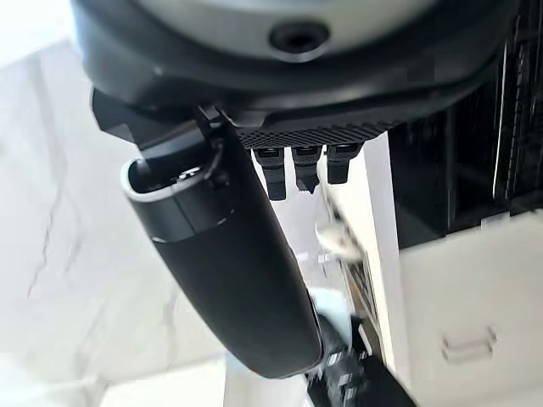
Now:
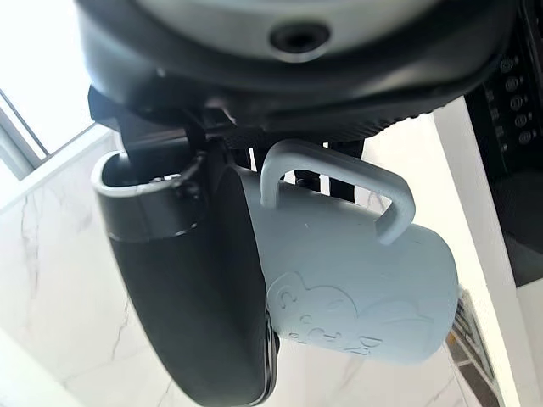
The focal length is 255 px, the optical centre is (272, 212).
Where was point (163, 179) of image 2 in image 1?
moved
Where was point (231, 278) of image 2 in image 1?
on the gripper
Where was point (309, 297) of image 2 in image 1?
hidden
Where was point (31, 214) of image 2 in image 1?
out of view
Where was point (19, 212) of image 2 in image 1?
out of view
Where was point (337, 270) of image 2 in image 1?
hidden
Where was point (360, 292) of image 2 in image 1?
hidden
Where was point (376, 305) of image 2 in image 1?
hidden
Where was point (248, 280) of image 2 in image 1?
on the gripper
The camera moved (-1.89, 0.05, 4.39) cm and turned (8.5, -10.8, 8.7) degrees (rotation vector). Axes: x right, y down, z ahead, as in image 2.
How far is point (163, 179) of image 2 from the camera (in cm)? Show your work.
Same point in image 1: it moved, so can't triangulate
Depth by eye ~ 5.5 cm
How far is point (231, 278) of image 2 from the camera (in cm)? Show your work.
Same point in image 1: it moves with the camera, so can't triangulate
Depth by eye ~ 6.8 cm
